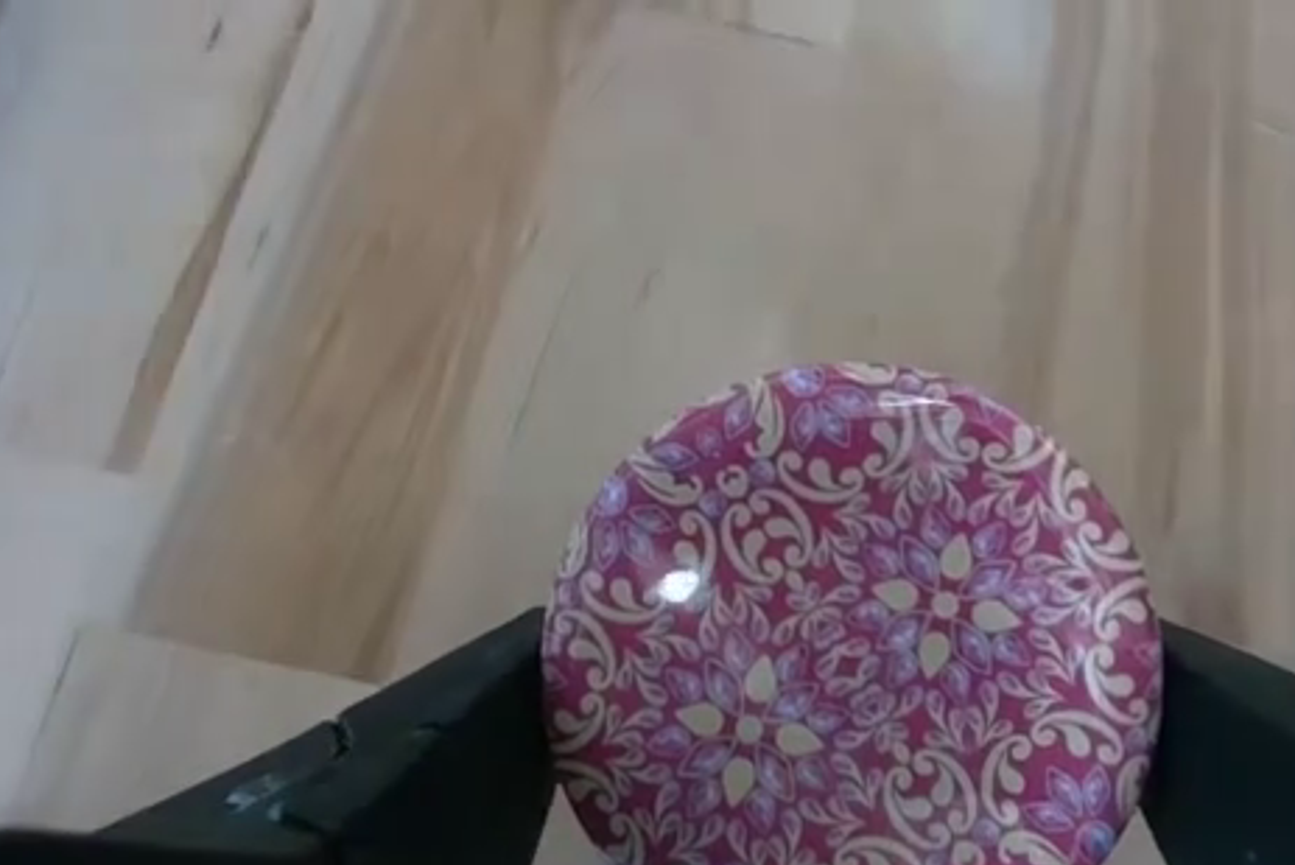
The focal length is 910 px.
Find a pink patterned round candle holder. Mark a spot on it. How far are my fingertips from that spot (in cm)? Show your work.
Where the fingertips would meet: at (846, 676), depth ~ 11.0 cm
Pink patterned round candle holder: at (857, 659), depth ~ 8.7 cm
Forward = object depth - fingertip depth = 8.7 - 11.0 = -2.3 cm
Right of the fingertips ~ -0.1 cm
Down from the fingertips ~ -0.6 cm
Straight-line distance = sqrt(forward**2 + right**2 + down**2) = sqrt((-2.3)**2 + (-0.1)**2 + (-0.6)**2) = 2.4 cm
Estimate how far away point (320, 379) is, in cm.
12.7
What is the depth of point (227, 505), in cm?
12.4
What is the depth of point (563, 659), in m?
0.089
